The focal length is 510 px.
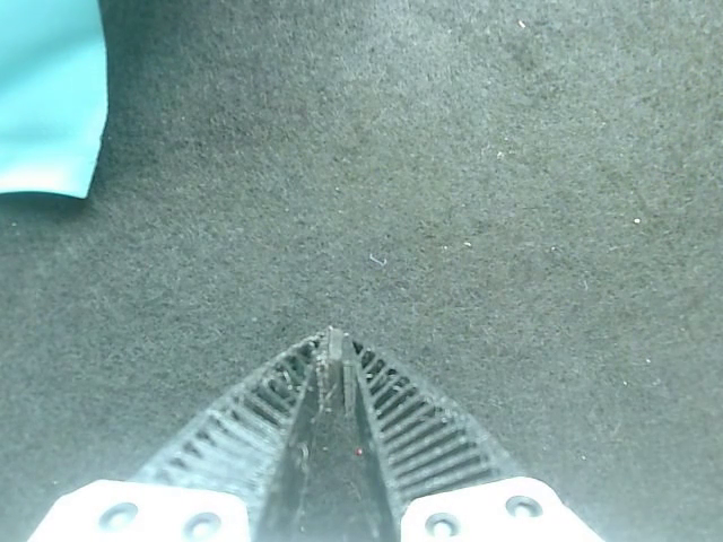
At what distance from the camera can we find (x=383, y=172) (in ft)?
0.498

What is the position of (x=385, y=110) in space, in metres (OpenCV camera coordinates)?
(0.009, -0.046, 0.153)

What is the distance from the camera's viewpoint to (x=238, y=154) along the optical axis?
0.157m

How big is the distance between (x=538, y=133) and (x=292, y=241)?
0.259ft

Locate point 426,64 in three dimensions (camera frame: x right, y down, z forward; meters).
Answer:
(0.021, -0.059, 0.153)

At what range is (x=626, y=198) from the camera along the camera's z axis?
0.487 ft

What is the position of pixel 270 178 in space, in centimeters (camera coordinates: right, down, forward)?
(-2.6, -2.6, 15.6)

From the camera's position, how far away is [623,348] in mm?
145

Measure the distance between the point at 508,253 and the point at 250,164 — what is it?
8.1 cm

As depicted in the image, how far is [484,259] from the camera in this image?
150 millimetres

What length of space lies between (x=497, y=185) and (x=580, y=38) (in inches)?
1.96

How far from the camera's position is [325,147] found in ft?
0.502

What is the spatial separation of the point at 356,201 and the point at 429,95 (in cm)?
3.8

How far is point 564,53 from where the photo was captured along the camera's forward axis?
15.1 cm

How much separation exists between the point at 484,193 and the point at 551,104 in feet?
0.108

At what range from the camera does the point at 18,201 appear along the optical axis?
0.162m

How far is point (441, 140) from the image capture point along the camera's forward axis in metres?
0.151

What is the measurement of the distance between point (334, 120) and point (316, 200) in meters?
0.025
